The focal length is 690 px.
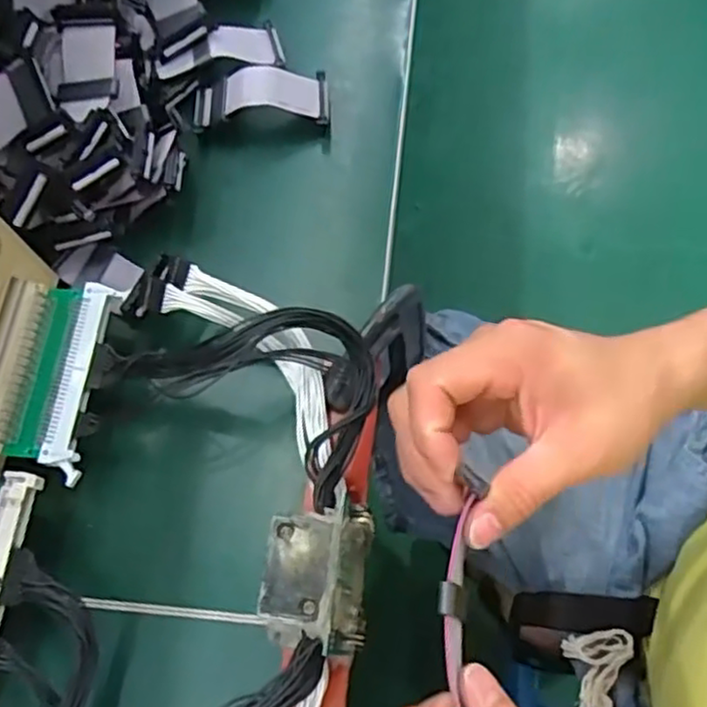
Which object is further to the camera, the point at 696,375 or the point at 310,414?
the point at 310,414

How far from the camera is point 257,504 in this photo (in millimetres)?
375

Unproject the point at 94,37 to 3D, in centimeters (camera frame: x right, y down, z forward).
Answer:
(-15.7, -19.2, 42.3)

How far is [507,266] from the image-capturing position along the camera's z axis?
134.6 centimetres

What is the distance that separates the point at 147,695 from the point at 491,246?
1127 millimetres

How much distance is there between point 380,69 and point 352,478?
28.8 centimetres

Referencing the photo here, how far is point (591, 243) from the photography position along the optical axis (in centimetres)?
125.6

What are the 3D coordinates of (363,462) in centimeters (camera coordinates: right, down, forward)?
(0.6, 5.8, 37.0)

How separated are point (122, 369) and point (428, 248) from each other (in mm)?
1016

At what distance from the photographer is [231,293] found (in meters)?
0.368

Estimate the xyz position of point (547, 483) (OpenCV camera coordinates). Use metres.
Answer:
(0.080, 0.053, 0.283)

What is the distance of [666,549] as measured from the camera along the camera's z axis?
1.488ft

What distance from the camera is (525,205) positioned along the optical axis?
137.0 centimetres

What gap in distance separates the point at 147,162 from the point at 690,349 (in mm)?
319

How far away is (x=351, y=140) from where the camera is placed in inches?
18.38

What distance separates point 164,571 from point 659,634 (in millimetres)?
284

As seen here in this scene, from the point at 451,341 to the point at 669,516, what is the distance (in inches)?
8.69

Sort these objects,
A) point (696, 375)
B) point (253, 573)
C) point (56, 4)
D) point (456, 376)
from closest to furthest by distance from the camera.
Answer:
point (456, 376) < point (696, 375) < point (253, 573) < point (56, 4)

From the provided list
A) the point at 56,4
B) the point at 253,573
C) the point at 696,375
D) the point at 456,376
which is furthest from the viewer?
the point at 56,4

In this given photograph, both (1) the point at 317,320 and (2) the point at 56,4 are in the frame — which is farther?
(2) the point at 56,4

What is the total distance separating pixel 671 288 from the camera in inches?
52.84

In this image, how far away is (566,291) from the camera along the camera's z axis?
1.367 meters

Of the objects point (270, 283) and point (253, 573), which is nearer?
point (253, 573)
